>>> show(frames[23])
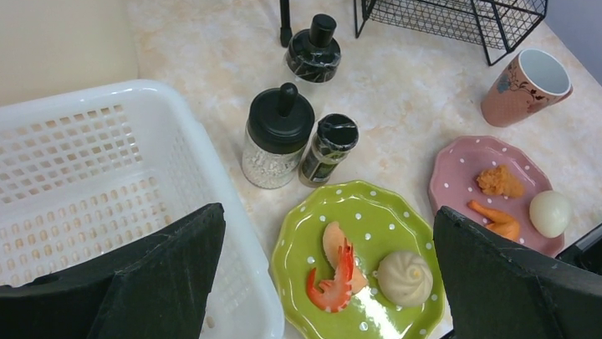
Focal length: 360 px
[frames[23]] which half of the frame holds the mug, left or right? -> right
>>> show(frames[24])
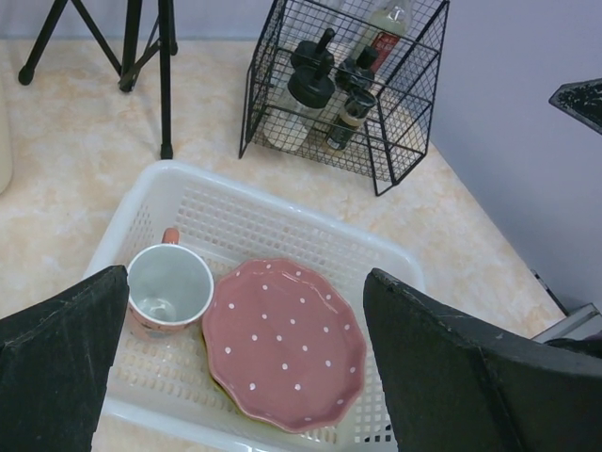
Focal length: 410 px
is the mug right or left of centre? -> left
